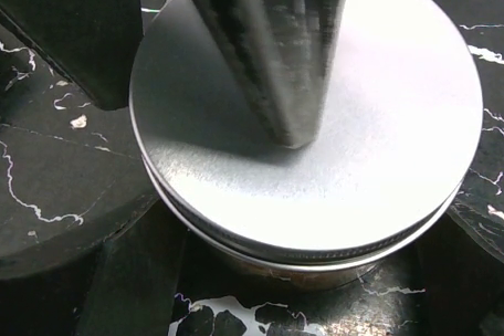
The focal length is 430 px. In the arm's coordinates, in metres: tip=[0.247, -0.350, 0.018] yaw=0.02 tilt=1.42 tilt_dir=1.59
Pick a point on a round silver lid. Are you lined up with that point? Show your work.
Round silver lid: at (391, 154)
Going straight down, the gripper lands at: (306, 202)
Error right in the picture: about 0.020 m
Error up in the picture: about -0.017 m (as if seen from straight overhead; perspective puts the point's pixel above the landing spot)
Picture right, in the arm's axes = (cos(yaw), sin(yaw)) = (cos(0.02), sin(0.02)) = (1.000, 0.020)
Picture up, in the arm's axes = (-sin(yaw), cos(yaw)) = (-0.020, 1.000)
Move = error right * picture right + error up * picture up = 0.020 * (1.000, 0.020) + (-0.017) * (-0.020, 1.000) = (0.020, -0.017) m
Target = tip + move = (0.247, -0.350) + (0.020, -0.017) = (0.267, -0.367) m
Length of the move = sqrt(0.020^2 + (-0.017)^2) = 0.026 m
Lined up (within 0.02 m)? 0.026 >= 0.02, so no
